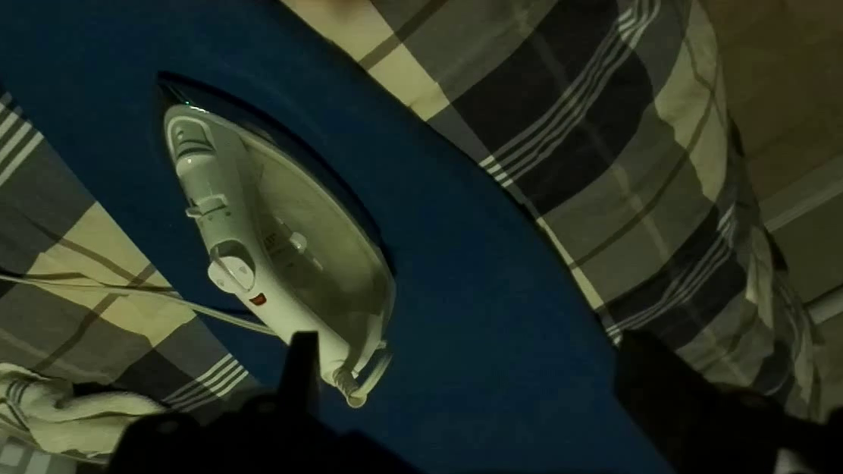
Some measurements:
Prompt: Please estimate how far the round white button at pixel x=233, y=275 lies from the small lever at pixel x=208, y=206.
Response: 2.0 inches.

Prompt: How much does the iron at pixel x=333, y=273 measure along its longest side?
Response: 8.9 inches.

